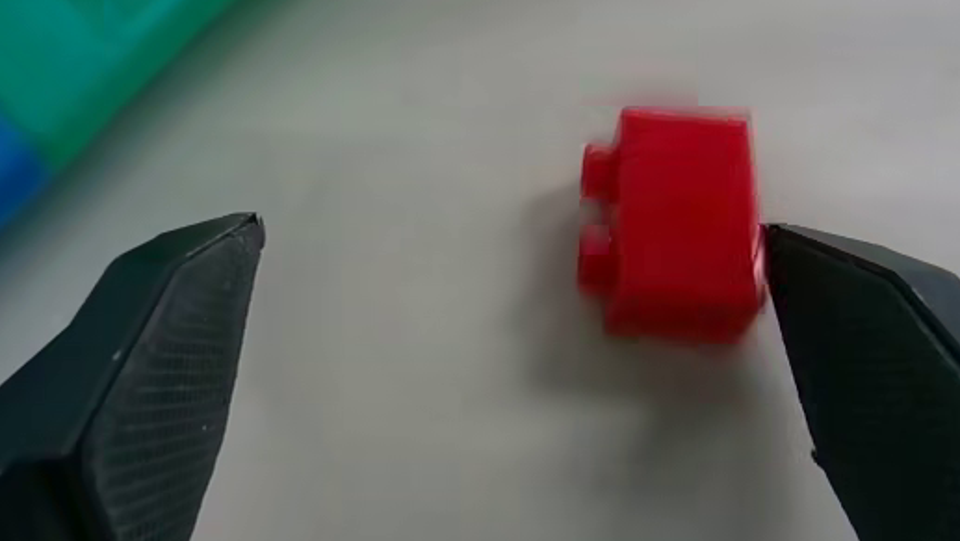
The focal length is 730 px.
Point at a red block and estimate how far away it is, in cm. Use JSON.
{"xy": [678, 224], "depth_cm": 10.3}
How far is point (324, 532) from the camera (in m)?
0.096
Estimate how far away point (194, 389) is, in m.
0.076
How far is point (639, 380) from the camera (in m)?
0.107
